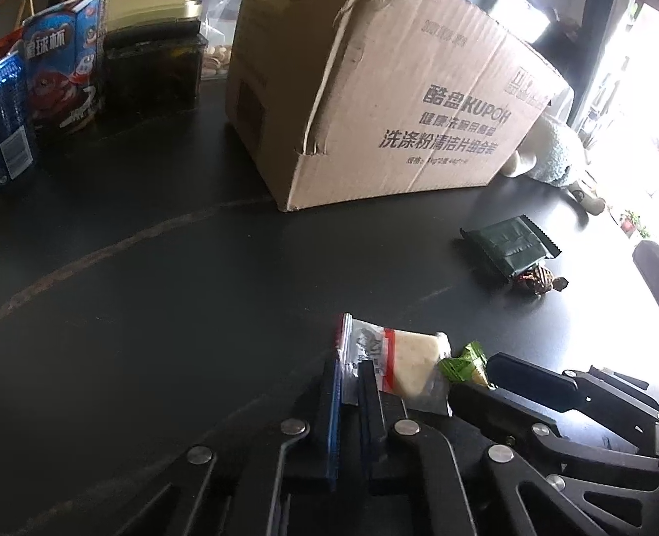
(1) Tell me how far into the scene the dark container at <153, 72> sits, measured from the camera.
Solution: 20.9cm
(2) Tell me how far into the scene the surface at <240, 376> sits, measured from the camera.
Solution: 11.8cm
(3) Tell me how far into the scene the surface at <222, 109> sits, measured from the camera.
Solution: 25.4cm
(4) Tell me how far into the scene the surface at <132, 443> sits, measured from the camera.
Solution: 8.7cm
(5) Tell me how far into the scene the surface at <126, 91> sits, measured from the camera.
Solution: 20.7cm
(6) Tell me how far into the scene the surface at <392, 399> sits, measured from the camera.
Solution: 9.0cm
